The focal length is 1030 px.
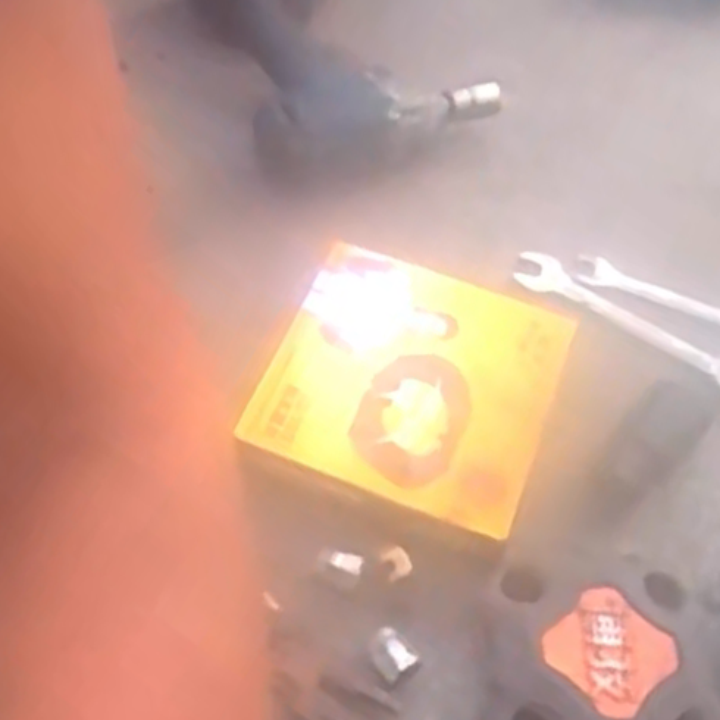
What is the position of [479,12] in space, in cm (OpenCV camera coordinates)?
(10.1, -29.4, 87.0)

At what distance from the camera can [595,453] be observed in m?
0.582

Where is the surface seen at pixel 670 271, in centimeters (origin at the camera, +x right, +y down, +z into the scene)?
(19.4, -5.6, 65.7)

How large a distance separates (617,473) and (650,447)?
0.088 feet

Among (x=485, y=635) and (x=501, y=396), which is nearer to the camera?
(x=485, y=635)

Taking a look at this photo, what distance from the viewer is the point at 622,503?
0.567 m

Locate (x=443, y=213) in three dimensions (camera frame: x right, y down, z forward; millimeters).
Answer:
(56, -98, 695)

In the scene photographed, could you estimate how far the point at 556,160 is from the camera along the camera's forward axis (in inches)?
27.44

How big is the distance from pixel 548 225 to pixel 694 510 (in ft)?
0.689

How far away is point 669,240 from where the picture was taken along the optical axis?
0.663 metres

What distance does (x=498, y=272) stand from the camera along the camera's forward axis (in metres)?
0.668

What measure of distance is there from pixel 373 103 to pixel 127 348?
1.615 ft

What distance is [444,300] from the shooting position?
602 mm

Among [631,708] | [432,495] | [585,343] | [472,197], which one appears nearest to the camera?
[631,708]

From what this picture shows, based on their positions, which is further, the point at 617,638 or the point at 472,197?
the point at 472,197

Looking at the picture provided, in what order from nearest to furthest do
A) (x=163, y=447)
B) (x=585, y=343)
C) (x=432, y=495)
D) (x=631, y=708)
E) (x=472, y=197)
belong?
1. (x=163, y=447)
2. (x=631, y=708)
3. (x=432, y=495)
4. (x=585, y=343)
5. (x=472, y=197)

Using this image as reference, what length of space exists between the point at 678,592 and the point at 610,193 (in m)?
0.278

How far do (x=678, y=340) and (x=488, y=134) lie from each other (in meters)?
0.194

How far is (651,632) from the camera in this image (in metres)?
0.493

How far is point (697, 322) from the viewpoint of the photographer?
63.7 cm

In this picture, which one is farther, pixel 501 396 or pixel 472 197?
pixel 472 197

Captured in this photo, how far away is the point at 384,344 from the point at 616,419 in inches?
5.49

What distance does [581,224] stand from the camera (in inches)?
26.60
